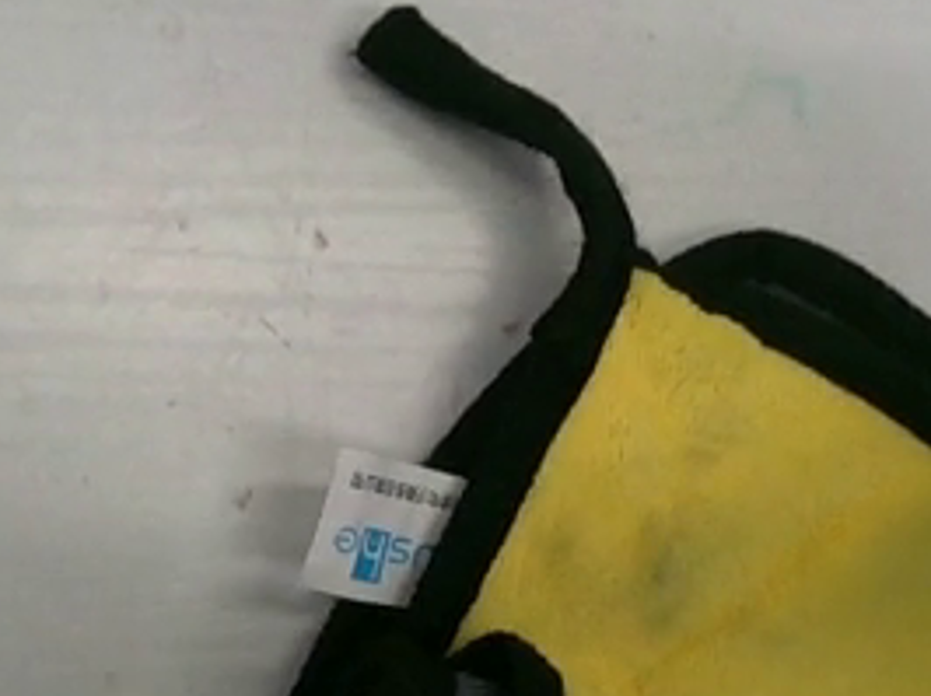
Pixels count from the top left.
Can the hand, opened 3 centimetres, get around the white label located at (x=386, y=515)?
yep
